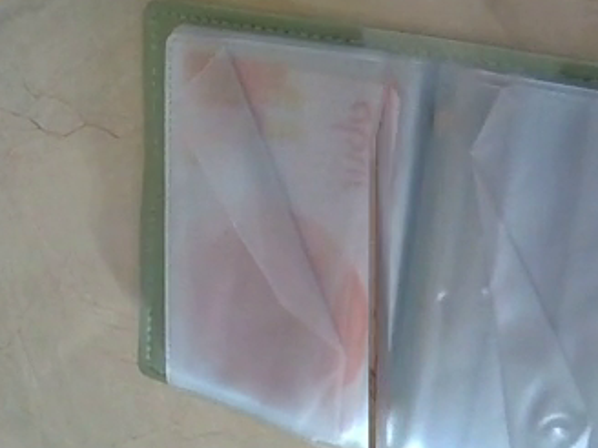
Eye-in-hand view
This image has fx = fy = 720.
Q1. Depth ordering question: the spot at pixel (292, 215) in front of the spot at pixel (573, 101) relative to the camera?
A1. no

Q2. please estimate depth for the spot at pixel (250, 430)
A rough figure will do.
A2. I'd estimate 21 centimetres.

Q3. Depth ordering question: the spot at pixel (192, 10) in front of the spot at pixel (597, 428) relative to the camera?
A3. no

